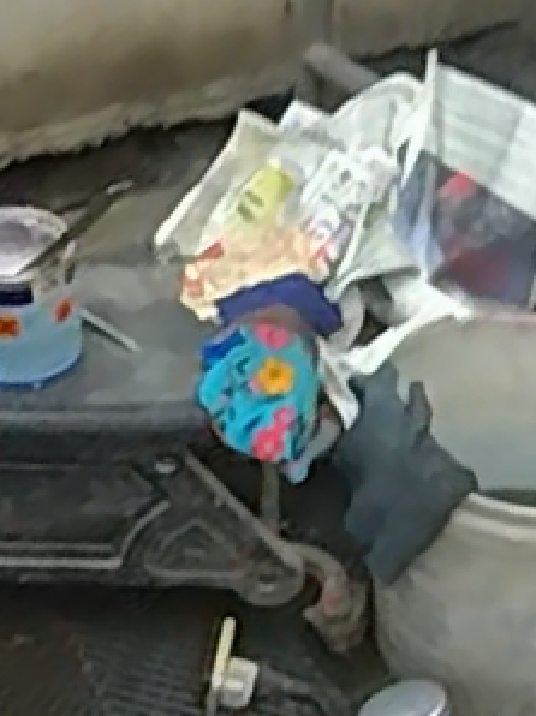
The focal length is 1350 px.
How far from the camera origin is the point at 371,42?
2369mm

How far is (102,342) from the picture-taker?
121.7cm

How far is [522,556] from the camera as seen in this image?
1086mm

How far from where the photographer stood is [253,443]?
1130 mm

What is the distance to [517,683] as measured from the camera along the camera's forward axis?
124.2cm

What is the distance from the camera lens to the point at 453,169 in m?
1.714

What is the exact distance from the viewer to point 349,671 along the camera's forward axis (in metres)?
1.340

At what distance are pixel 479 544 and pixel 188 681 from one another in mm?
361

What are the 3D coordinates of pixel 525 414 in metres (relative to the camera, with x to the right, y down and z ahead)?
(0.258, 0.057, 1.334)

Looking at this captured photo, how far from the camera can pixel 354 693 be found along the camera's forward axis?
1328 mm

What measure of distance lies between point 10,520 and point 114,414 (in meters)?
0.172

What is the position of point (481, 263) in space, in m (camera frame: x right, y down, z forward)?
(0.293, -0.130, 1.825)

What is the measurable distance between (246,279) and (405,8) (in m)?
1.197

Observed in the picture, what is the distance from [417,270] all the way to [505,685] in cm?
59.2

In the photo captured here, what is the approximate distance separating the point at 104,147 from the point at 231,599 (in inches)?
38.91

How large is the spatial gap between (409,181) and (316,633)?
652 millimetres

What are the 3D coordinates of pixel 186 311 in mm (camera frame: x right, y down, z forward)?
(-75, -44, 1264)

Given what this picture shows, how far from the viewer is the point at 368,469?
3.689ft
